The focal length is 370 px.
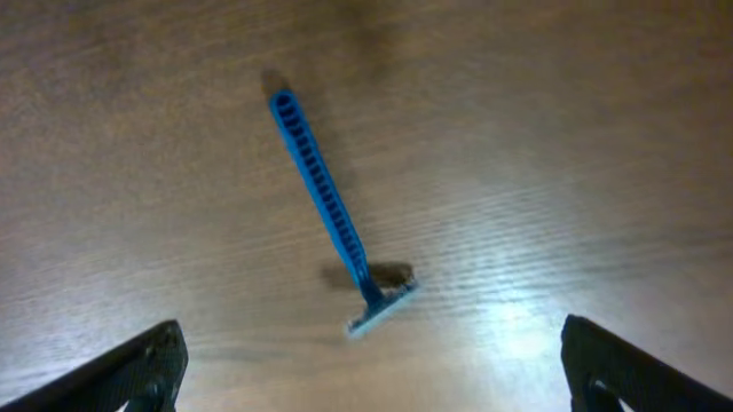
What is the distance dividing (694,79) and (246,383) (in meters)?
0.262

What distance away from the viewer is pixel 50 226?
0.584ft

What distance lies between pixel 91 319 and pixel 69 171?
8.3 cm

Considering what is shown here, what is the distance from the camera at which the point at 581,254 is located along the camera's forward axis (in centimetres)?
18.0

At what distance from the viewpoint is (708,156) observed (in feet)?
0.536

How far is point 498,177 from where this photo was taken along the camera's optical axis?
6.60 inches

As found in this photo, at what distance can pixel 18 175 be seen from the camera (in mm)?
170

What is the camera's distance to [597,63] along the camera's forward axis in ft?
0.495

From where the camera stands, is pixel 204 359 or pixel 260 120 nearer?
pixel 260 120

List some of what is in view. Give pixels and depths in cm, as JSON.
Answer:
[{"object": "razor", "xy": [372, 300], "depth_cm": 18.4}]

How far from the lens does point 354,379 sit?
0.684ft

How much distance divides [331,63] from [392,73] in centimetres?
2.5

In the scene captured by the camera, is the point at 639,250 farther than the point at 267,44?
Yes

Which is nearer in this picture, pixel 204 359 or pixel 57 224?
pixel 57 224

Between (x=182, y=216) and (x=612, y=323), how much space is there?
22.5cm

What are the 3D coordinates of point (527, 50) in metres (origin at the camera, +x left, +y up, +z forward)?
(-0.066, 0.062, 0.149)

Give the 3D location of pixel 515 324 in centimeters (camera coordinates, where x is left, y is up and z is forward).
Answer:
(-8.0, -6.3, 19.5)

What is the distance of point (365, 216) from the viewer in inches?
6.88
